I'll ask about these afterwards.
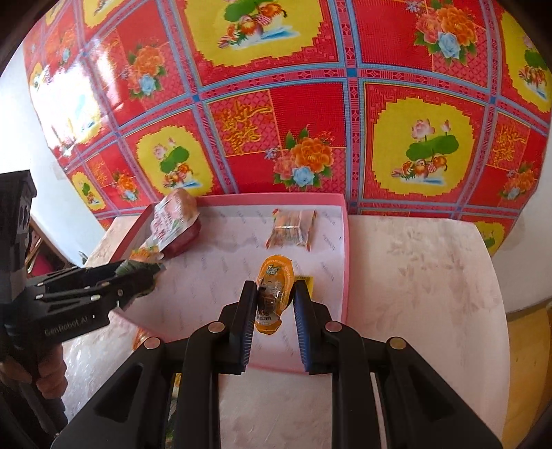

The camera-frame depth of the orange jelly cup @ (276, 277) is 11.4cm.
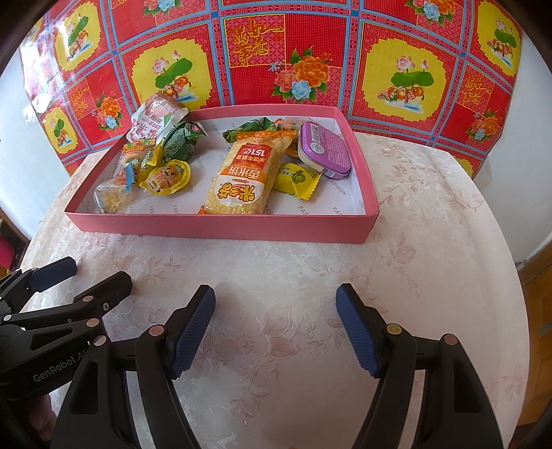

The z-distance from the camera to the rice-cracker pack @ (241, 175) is 14.3cm.
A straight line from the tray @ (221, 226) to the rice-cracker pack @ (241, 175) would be 3.9cm long.
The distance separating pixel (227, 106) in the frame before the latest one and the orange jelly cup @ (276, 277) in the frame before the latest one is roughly 16.6cm.
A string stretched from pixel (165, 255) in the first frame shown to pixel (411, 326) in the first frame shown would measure 26.9cm.
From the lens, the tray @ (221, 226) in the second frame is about 13.0cm away.
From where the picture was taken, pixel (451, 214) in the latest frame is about 15.1cm away.
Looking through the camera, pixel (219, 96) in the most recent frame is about 22.0cm away.
